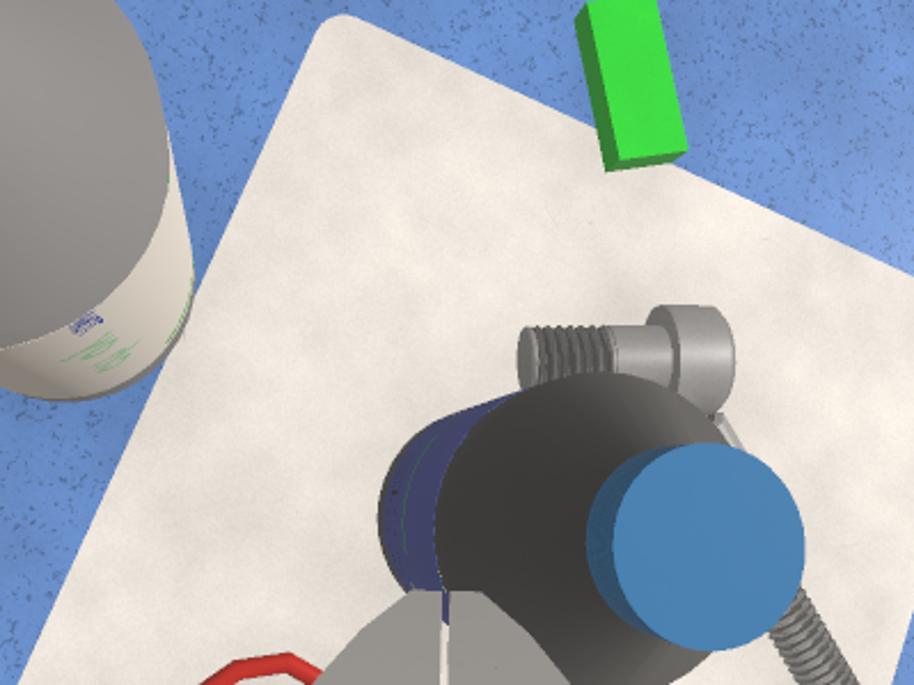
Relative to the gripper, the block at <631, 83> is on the right.
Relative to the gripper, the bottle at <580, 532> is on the right.
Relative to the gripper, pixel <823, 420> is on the right.
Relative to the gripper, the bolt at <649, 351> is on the right.
